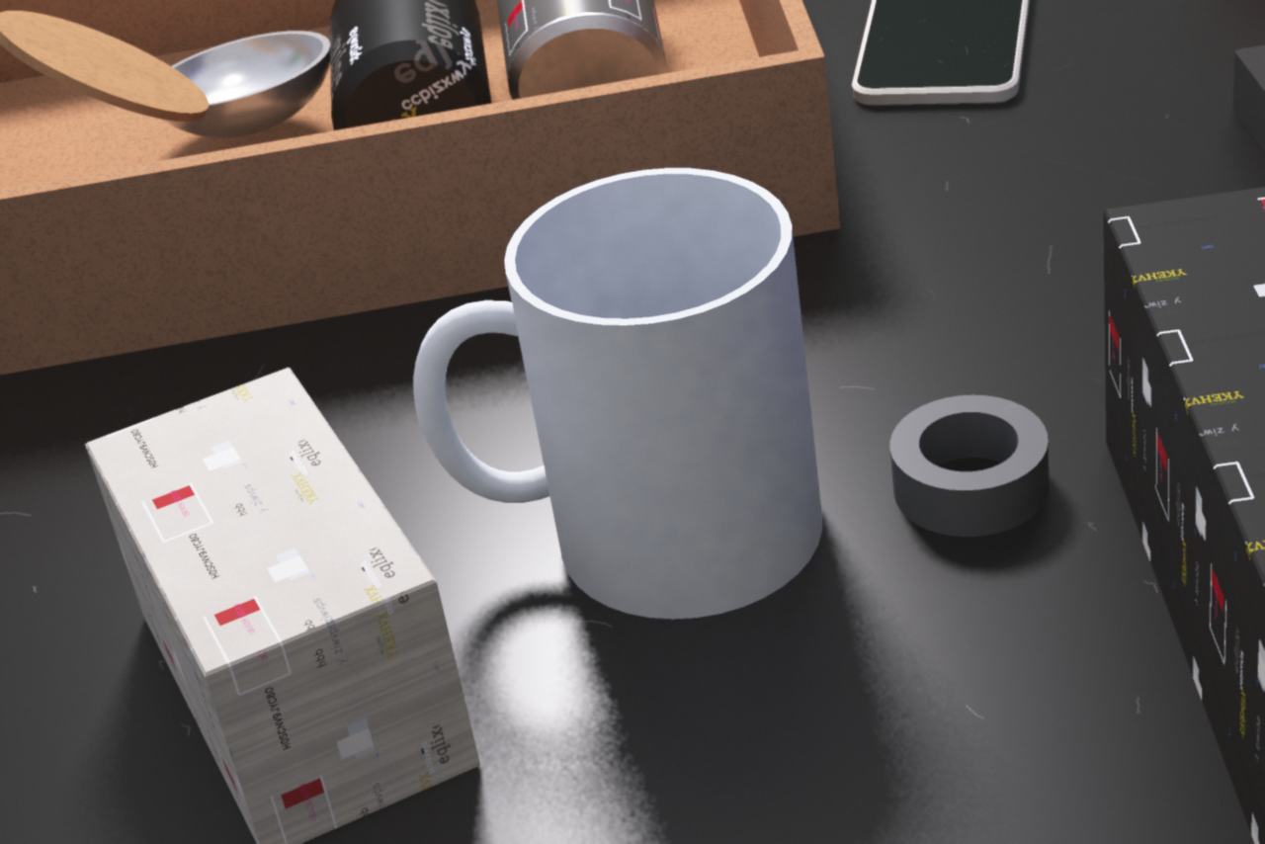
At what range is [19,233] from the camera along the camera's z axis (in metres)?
0.851

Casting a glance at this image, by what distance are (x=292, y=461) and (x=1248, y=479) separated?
0.916 feet

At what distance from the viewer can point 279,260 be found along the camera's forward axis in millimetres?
870

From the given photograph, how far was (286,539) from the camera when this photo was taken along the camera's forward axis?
65.8cm

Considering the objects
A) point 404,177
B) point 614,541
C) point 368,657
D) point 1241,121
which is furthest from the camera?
point 1241,121

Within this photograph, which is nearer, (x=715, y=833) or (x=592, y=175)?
(x=715, y=833)

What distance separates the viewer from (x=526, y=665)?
0.711m

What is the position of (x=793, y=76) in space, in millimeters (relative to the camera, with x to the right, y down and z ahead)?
(60, -128, 850)

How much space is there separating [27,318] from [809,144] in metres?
0.305

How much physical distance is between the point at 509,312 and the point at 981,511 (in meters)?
0.163

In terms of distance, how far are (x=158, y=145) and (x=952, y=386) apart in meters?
0.403

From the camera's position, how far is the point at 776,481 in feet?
2.304

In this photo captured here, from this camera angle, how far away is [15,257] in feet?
2.810

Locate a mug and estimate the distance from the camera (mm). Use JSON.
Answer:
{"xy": [657, 399], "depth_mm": 668}

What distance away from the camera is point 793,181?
87.6 cm

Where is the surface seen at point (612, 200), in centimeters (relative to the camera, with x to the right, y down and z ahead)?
(-0.6, -7.0, 72.3)

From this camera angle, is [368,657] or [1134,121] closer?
[368,657]

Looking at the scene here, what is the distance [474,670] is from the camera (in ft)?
2.336
